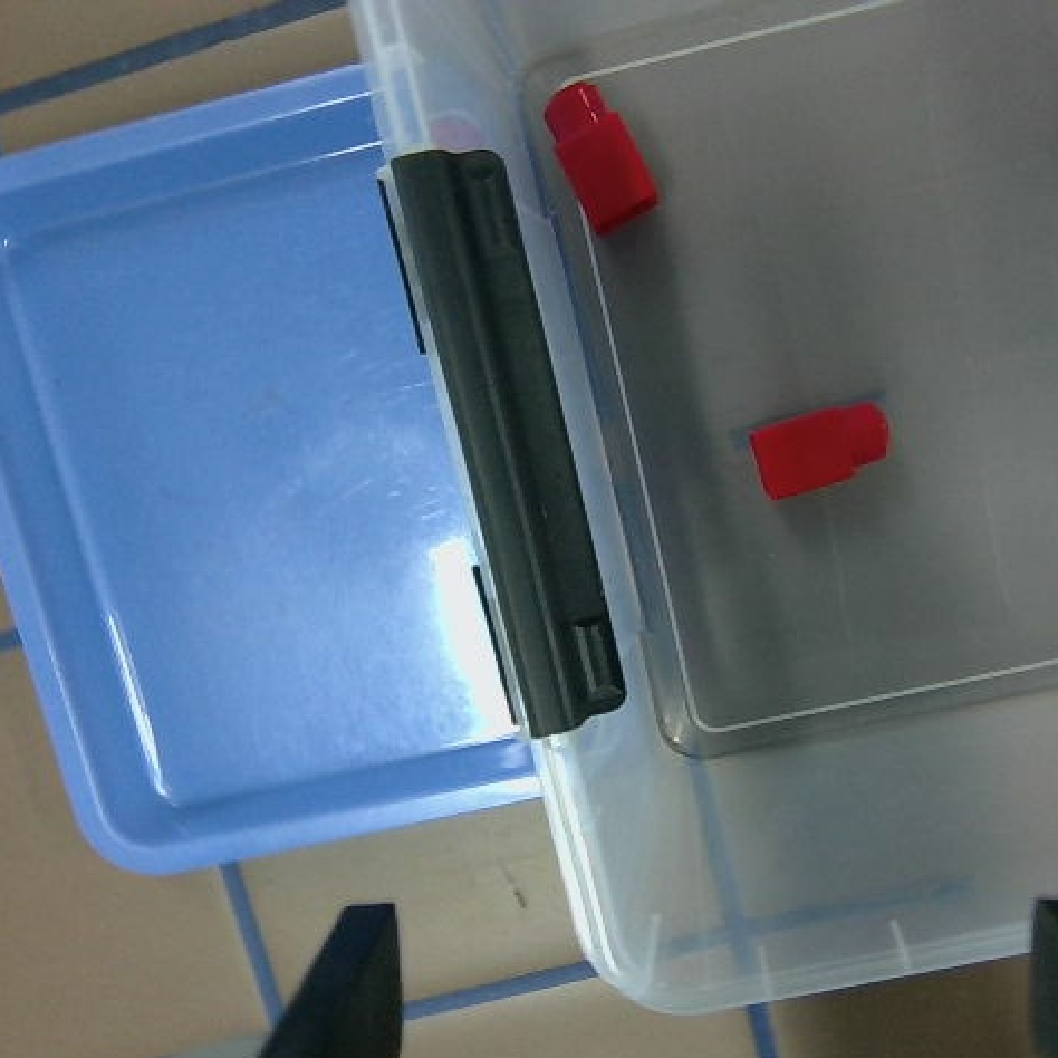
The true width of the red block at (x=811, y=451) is 3.2 centimeters.
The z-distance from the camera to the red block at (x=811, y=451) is 44.4 centimeters.
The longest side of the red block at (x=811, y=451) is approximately 6.2 centimeters.
